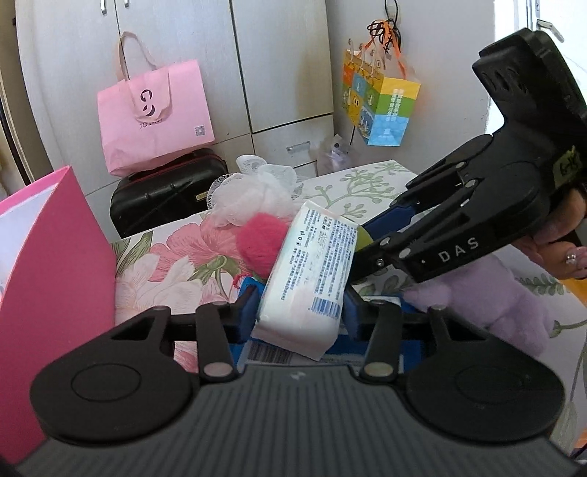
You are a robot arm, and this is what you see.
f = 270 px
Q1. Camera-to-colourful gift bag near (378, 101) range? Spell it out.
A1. twenty-three inches

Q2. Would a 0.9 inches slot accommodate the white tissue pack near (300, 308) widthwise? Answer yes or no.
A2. no

